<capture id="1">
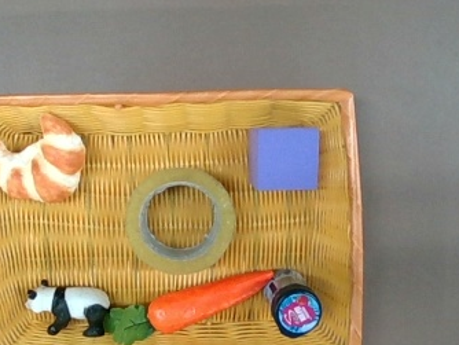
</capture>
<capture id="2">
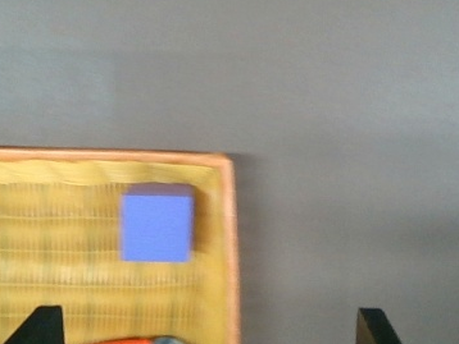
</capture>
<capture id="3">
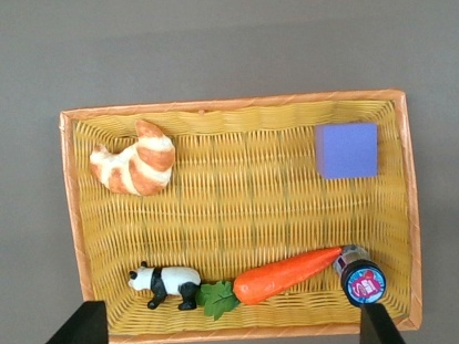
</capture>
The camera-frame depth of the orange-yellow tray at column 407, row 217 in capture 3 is 483mm.
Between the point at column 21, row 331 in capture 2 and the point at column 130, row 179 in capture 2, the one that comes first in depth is the point at column 21, row 331 in capture 2.
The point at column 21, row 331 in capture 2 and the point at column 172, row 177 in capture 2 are 338mm apart.
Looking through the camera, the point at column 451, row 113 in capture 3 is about 528mm away.
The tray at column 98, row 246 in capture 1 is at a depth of 583mm.
